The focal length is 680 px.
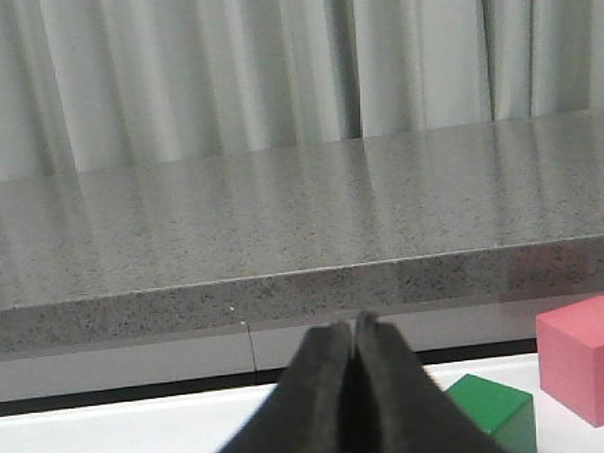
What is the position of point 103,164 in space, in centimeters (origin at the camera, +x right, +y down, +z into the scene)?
(-34.9, -11.0, 122.8)

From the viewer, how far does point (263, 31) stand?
45.51 inches

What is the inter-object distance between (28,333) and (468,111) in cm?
80.8

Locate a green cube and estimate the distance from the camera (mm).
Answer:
(495, 414), 400 mm

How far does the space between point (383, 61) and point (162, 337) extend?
28.56 inches

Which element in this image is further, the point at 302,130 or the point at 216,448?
the point at 302,130

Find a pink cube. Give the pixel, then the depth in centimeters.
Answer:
[600, 356], 43.5 centimeters

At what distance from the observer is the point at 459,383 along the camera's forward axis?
44.2 cm

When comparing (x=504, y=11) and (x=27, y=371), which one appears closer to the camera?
(x=27, y=371)

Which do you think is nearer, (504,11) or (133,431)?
(133,431)

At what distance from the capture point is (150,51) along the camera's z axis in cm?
114.9

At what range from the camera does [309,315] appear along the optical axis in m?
0.558

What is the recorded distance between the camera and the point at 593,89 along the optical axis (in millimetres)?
1169

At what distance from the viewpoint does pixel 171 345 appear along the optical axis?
58.3 centimetres

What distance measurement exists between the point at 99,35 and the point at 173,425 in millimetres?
836

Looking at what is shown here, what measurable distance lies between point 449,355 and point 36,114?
0.940 meters

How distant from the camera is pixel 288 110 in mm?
1211

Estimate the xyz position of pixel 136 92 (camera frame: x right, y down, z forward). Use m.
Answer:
(-0.285, -0.233, 1.199)

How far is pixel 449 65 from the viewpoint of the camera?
112.3 centimetres
